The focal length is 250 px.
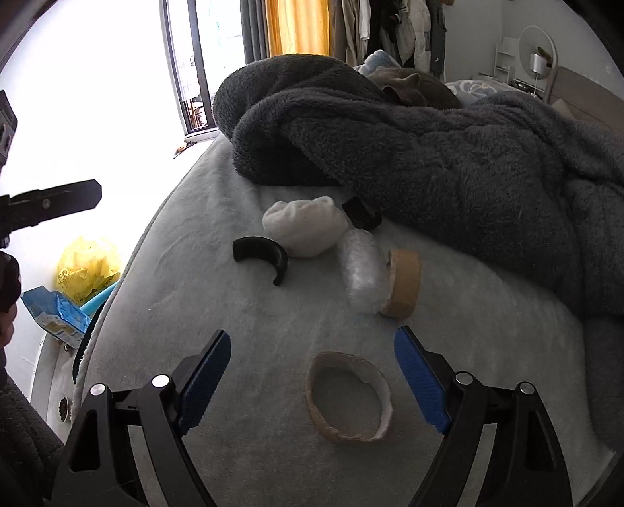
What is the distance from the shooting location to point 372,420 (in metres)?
0.110

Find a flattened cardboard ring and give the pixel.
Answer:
(348,397)

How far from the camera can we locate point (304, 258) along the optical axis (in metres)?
0.205

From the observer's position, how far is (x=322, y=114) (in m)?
0.219

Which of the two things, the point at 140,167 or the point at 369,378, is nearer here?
the point at 369,378

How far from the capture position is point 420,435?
9.9 centimetres

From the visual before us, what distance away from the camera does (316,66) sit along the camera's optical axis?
0.900 ft

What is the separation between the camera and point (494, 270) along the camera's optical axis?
7.63 inches

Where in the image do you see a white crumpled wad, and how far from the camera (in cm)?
(304, 228), 17.2 cm

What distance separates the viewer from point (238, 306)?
0.550 feet

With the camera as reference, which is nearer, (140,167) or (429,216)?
(429,216)

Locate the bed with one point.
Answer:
[241, 393]

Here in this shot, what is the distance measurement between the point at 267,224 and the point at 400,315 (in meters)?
0.119

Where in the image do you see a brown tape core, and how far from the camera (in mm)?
(404, 283), 138 mm

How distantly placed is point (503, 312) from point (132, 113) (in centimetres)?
194.5

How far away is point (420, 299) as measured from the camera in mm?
173

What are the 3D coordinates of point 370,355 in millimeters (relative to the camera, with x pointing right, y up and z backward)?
(36, -64, -141)

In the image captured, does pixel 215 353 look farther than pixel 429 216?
No

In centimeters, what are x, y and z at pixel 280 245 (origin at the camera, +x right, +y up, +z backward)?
(-2.4, 0.7, -19.1)

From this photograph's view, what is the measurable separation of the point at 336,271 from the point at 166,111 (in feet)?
7.258

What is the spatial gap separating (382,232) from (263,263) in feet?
0.392
